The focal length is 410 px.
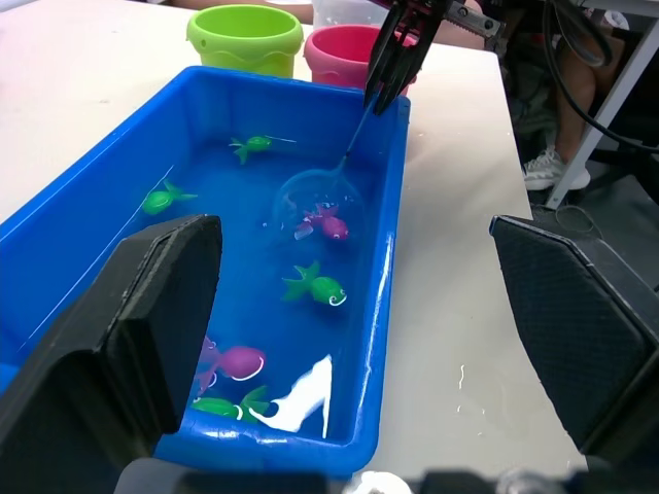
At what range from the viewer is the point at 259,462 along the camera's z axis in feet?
0.458

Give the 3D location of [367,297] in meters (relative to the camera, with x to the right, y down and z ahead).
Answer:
(0.019, 0.026, 0.196)

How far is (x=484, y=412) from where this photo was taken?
221 millimetres

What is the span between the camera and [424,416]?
21.6 centimetres

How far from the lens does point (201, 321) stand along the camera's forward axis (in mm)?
82

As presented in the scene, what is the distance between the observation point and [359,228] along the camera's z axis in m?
0.298

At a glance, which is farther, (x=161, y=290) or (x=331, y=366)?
(x=331, y=366)

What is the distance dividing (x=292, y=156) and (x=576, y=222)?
1.322 meters

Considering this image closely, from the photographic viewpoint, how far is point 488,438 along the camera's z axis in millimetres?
209

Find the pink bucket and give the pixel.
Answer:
(345, 53)

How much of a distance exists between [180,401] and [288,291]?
18.3cm

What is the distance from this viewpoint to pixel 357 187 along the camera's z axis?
0.332 m

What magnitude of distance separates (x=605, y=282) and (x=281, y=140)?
1.043ft

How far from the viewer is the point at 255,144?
35.7cm

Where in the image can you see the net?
(320, 201)

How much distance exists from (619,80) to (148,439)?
1.408m

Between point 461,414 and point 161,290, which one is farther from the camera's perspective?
point 461,414

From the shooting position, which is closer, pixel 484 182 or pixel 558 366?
pixel 558 366

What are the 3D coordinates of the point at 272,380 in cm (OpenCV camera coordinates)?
(-2.9, 7.1, 21.2)
